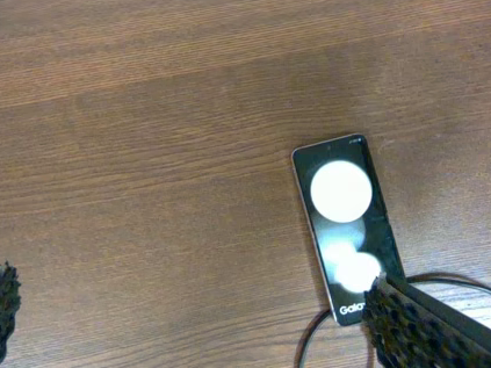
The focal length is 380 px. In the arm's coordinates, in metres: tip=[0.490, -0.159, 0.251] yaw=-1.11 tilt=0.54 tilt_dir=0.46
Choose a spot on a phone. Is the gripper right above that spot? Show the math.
Phone: pixel (332, 163)
Where the gripper would land: (198, 220)
Gap right in the image ≈ 0.122 m
Gap up in the image ≈ 0.054 m
Image right, in the arm's axes = (cos(yaw), sin(yaw)) = (cos(-1.11), sin(-1.11)) = (0.445, -0.896)
Image up, in the arm's axes = (-sin(yaw), cos(yaw)) = (0.896, 0.445)
Move = gap right * image right + gap up * image up = 0.122 * (0.445, -0.896) + 0.054 * (0.896, 0.445) = (0.103, -0.085) m
Goal = tip + move = (0.490, -0.159) + (0.103, -0.085) = (0.593, -0.244) m
Length of the move = sqrt(0.103^2 + (-0.085)^2) = 0.134 m
Lined up (within 0.02 m)? 0.134 >= 0.02, so no
